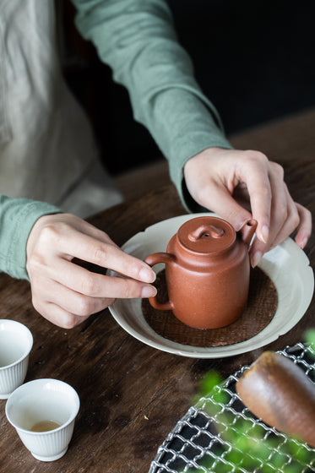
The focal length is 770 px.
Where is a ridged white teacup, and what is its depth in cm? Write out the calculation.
Location: (44, 416)
Edges: (39, 379), (49, 460)
Size in pixels = √((49 - 39)² + (460 - 379)²) = 82 px
Physical size ≈ 7.6 cm
Depth = focal length × physical size / size in pixels = 770 × 7.6 / 82 = 71.4 cm
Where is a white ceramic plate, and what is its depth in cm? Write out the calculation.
Location: (271, 263)
Edges: (116, 300), (312, 293)
Size in pixels = √((312 - 116)² + (300 - 293)²) = 196 px
Physical size ≈ 21.3 cm
Depth = focal length × physical size / size in pixels = 770 × 21.3 / 196 = 83.7 cm
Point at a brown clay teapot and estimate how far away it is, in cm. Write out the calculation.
Location: (206, 272)
Edges: (194, 327), (218, 218)
Size in pixels = √((218 - 194)² + (327 - 218)²) = 112 px
Physical size ≈ 11.3 cm
Depth = focal length × physical size / size in pixels = 770 × 11.3 / 112 = 77.7 cm
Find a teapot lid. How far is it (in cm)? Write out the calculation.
Location: (206, 235)
Edges: (177, 235), (235, 235)
Size in pixels = 235 - 177 = 58 px
Physical size ≈ 5.8 cm
Depth = focal length × physical size / size in pixels = 770 × 5.8 / 58 = 77.0 cm
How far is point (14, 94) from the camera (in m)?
1.079
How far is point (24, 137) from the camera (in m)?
1.100
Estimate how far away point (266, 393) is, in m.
0.633
